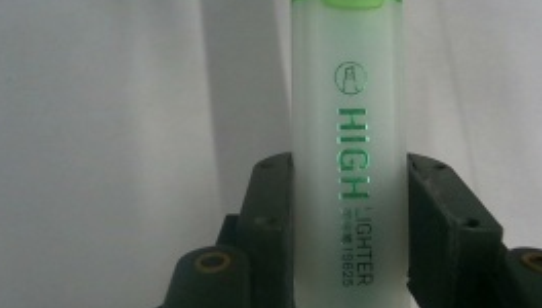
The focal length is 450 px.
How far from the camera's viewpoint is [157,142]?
0.141 m

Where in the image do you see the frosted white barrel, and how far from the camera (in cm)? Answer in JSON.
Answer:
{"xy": [347, 187], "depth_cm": 7.8}

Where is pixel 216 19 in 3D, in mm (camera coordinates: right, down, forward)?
(-18, -46, 155)

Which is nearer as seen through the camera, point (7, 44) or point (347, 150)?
point (347, 150)

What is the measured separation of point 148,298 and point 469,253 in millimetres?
94

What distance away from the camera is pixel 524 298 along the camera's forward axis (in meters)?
0.057

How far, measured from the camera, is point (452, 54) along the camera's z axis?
16.6 centimetres

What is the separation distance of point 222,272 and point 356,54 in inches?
1.75

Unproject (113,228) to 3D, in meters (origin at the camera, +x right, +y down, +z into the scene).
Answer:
(-0.045, 0.022, 0.132)

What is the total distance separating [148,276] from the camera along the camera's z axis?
0.131m

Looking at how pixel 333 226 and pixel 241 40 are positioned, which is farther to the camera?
pixel 241 40

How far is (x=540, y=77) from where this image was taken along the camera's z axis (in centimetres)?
17.0

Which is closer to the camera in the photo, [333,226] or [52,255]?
[333,226]

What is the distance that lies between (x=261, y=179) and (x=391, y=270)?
29 mm

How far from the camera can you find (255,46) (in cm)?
15.4

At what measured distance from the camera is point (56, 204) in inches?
5.20

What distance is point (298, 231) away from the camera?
80mm
